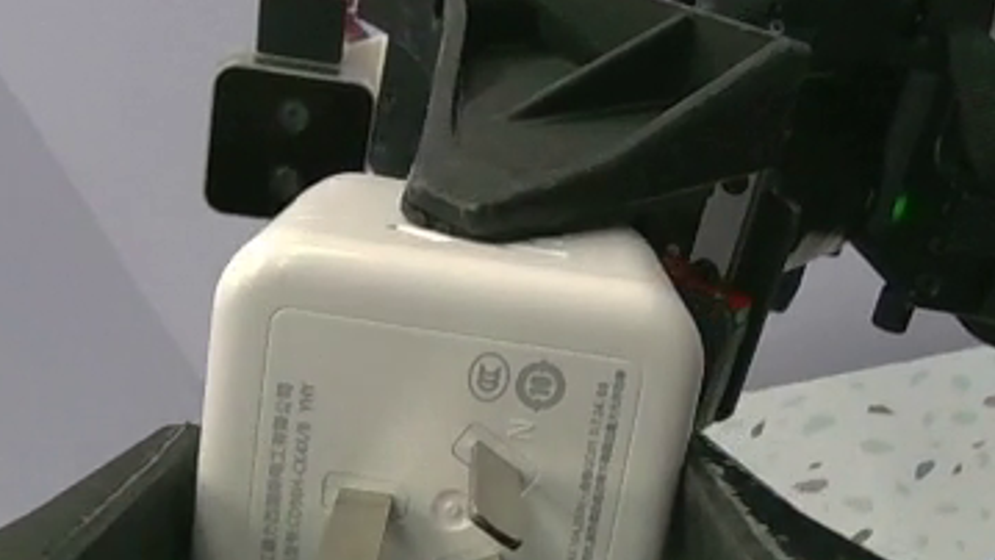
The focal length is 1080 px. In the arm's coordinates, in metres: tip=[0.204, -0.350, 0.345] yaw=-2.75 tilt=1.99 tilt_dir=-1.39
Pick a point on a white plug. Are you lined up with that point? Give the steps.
White plug: at (447, 422)
Where the gripper would land, going straight down: below the image
Offset right in the image ~ 0.010 m
Offset up in the image ~ -0.021 m (measured parallel to the ground, though from here the point appears above the landing spot)
Image right, in the arm's axes = (cos(yaw), sin(yaw)) = (cos(-2.75), sin(-2.75)) = (-0.924, -0.382)
Image up, in the arm's axes = (-sin(yaw), cos(yaw)) = (0.382, -0.924)
Move = offset right * image right + offset up * image up = 0.010 * (-0.924, -0.382) + (-0.021) * (0.382, -0.924) = (-0.017, 0.016) m
Goal = tip + move = (0.204, -0.350) + (-0.017, 0.016) = (0.187, -0.334) m
Distance to move = sqrt((-0.017)**2 + 0.016**2) = 0.023 m
Lined up (within 0.02 m)? 0.023 >= 0.02, so no
